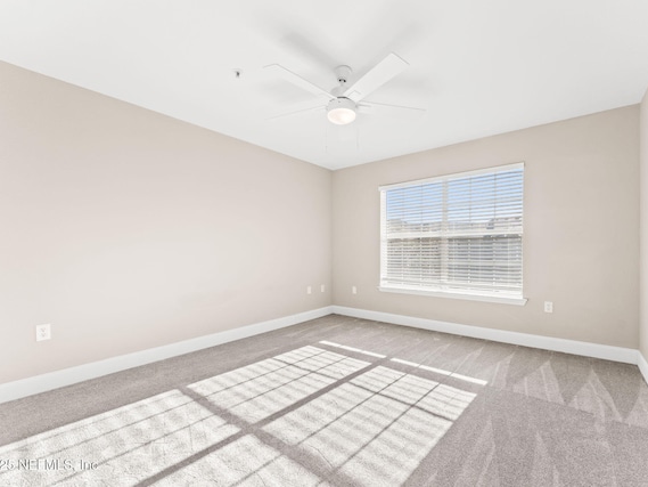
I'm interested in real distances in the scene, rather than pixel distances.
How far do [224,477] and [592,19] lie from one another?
3.27 m

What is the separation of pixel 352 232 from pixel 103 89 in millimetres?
3484

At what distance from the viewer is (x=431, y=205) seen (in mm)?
4295

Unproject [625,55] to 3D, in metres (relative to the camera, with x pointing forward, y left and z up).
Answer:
(2.14, -2.14, 1.33)

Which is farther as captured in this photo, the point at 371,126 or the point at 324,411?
the point at 371,126

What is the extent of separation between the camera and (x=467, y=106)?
2993 millimetres

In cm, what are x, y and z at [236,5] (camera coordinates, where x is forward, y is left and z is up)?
(182, 50, 136)

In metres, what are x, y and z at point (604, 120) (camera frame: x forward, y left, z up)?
(3.00, -2.78, 1.22)

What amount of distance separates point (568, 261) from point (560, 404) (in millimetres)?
1661

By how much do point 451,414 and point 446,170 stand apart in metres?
3.01

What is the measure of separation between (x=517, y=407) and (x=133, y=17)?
3.54 meters

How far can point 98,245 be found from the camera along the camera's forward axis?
286 centimetres

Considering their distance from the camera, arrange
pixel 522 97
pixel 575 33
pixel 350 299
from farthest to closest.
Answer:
pixel 350 299
pixel 522 97
pixel 575 33

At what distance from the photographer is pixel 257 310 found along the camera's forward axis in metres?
4.17

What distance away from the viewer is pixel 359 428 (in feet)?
6.44

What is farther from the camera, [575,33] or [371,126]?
[371,126]

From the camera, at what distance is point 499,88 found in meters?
2.64

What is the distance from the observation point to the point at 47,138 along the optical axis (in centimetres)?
260

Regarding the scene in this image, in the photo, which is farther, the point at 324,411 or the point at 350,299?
the point at 350,299

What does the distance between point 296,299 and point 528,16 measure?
397 centimetres

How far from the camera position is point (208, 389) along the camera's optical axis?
2544 millimetres

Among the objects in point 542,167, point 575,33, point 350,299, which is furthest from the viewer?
point 350,299

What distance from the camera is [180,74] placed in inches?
100
